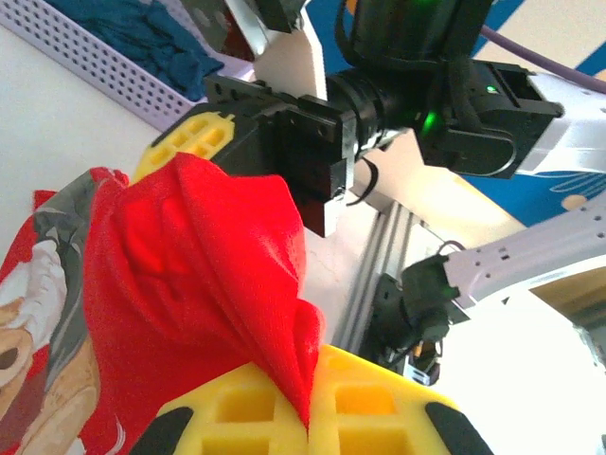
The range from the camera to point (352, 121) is 17.3cm.
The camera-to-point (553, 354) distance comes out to 72.8cm.
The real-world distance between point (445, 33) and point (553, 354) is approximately 75.7cm.
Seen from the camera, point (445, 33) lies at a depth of 20.7cm.
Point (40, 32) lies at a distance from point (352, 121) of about 55.8cm.
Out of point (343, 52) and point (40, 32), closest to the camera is point (343, 52).
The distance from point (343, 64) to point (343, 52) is 45.7cm.
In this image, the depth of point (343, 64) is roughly 64.8cm.
